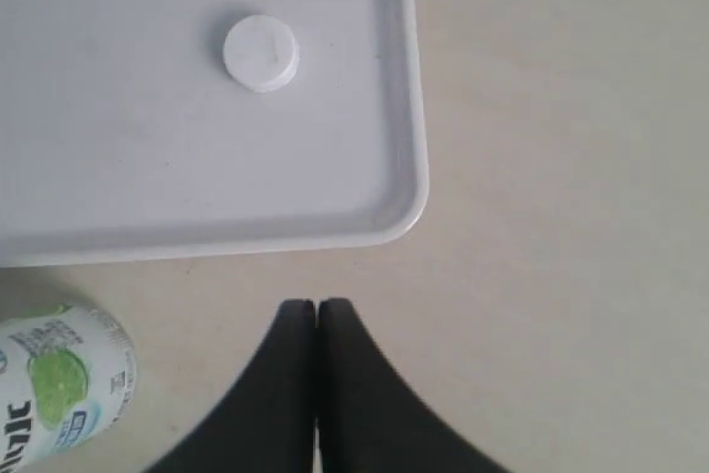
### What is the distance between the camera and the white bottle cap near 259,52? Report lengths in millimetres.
325 mm

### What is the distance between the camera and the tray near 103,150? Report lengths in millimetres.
344 mm

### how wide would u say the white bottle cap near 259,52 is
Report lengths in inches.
1.6 in

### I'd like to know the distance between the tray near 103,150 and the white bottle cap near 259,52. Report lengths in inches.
4.1 in

